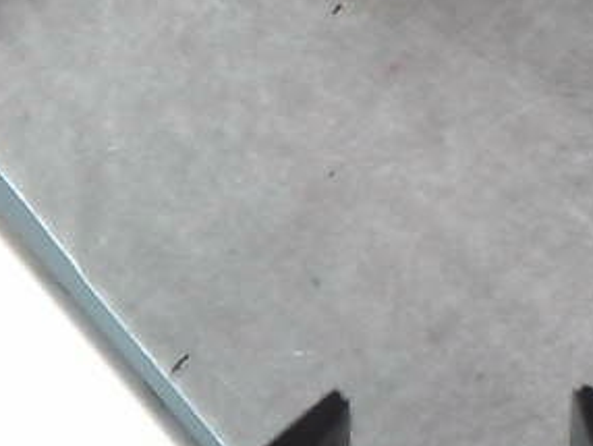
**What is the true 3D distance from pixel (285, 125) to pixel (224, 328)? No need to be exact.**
approx. 3 inches

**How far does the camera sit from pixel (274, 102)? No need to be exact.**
approx. 15 inches

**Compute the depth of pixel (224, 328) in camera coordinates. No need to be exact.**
approx. 14 inches

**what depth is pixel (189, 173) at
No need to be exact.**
approx. 16 inches

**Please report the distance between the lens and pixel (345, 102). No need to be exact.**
approx. 15 inches

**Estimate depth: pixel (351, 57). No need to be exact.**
approx. 15 inches

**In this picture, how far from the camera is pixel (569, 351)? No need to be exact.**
approx. 12 inches

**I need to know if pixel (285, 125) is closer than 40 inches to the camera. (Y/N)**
Y

